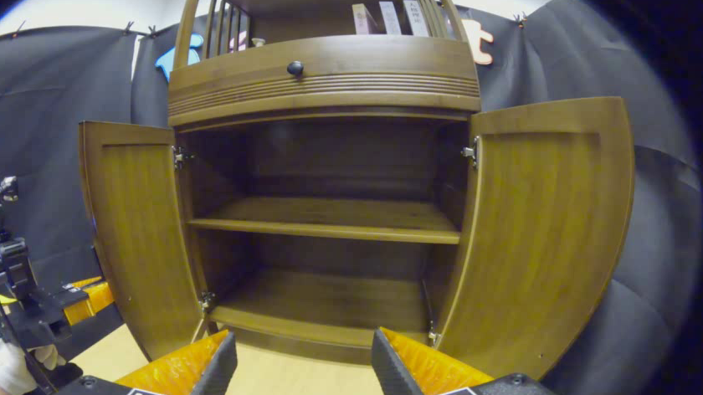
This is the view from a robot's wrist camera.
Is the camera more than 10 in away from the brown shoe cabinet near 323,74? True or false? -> true
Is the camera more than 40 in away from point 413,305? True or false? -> false
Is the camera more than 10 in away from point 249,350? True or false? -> true
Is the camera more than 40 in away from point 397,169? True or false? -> false
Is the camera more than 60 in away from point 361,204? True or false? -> false
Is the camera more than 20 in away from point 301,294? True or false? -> true
